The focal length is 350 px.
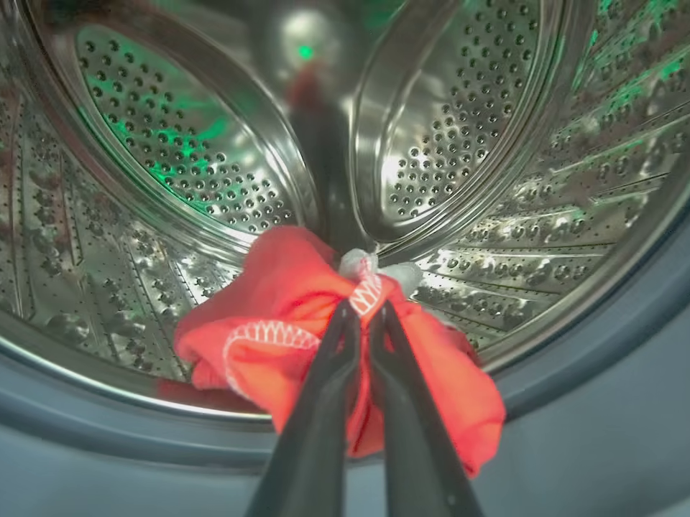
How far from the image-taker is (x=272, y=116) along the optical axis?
1.177 feet

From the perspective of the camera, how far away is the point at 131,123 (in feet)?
1.160

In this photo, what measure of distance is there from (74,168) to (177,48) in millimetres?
145

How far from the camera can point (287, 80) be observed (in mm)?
338

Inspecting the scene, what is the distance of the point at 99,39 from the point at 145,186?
0.134 m

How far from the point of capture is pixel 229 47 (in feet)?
1.063

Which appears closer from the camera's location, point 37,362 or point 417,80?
point 37,362

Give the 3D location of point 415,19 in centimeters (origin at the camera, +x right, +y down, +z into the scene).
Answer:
(6.3, -21.0, 30.8)

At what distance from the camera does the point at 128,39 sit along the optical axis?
32.2 centimetres

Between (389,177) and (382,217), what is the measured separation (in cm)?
4.7

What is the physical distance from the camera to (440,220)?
0.402 metres

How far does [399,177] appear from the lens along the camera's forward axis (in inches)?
15.50

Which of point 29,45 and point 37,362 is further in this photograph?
point 29,45

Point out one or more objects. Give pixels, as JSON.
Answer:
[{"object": "small white cloth", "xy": [364, 263]}, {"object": "red garment", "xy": [278, 338]}]

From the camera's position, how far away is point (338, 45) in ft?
1.054

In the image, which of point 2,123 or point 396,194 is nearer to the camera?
point 2,123

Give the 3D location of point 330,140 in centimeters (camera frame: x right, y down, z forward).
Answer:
(-1.4, -12.1, 36.4)

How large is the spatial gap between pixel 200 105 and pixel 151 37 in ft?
0.217
